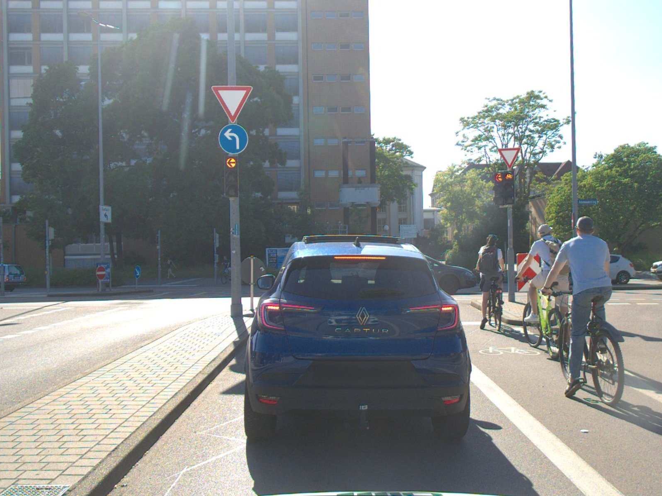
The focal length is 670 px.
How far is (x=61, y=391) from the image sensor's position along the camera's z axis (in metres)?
6.72

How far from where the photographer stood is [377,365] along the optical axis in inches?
193

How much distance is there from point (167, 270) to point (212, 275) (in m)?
5.16

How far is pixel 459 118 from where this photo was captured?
6796 centimetres

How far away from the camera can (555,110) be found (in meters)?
67.5

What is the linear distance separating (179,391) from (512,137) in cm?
6322

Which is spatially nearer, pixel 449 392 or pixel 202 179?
pixel 449 392

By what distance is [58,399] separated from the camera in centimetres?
638

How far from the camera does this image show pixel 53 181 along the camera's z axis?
50.6 m

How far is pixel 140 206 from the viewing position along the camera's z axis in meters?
49.6

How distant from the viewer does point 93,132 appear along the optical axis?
1956 inches

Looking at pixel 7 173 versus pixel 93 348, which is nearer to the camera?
pixel 93 348

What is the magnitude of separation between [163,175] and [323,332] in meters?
48.9

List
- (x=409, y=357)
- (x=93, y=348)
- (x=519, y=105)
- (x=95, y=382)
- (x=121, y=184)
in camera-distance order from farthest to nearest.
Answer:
(x=519, y=105) > (x=121, y=184) > (x=93, y=348) > (x=95, y=382) > (x=409, y=357)

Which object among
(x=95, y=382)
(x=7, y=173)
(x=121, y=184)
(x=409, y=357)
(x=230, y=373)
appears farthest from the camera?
(x=7, y=173)

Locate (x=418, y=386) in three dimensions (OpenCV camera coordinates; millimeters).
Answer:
(631, 948, 4787)

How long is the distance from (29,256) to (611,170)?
53947 millimetres

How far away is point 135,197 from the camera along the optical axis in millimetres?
49118

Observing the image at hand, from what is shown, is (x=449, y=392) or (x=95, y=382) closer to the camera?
(x=449, y=392)

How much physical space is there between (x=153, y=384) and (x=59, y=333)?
6.87 meters

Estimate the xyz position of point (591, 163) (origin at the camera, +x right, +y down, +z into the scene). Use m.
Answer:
(18.25, -5.60, 46.09)

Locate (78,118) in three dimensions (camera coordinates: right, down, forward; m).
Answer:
(-18.89, -9.23, 50.70)

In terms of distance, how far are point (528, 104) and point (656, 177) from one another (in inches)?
1040
